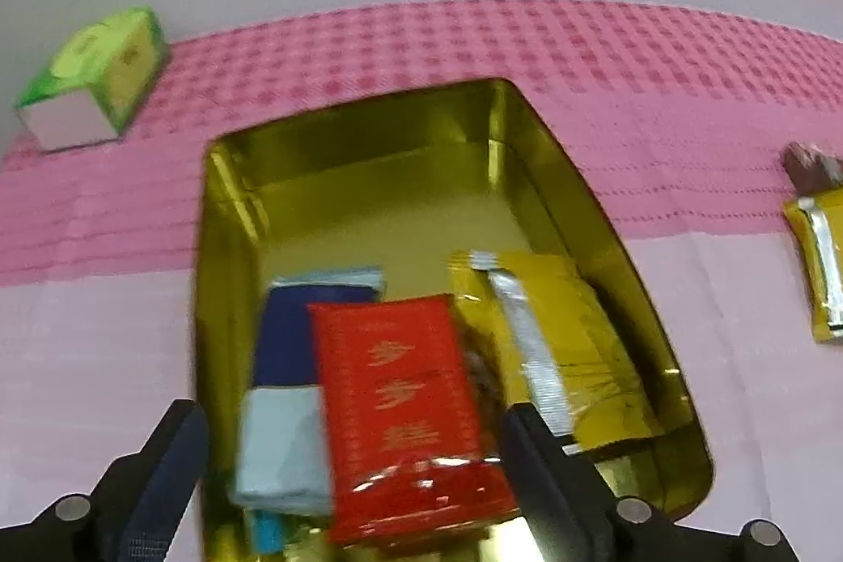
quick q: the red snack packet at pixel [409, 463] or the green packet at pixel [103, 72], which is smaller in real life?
the red snack packet
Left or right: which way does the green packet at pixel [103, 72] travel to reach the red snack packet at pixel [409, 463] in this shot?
right
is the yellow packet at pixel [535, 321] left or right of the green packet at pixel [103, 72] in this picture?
right
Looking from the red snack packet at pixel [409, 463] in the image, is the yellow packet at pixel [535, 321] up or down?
up
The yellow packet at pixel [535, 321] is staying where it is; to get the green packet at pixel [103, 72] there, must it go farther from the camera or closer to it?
closer
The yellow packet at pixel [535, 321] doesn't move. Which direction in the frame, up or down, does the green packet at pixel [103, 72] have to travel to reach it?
down
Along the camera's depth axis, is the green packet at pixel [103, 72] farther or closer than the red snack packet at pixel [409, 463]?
farther
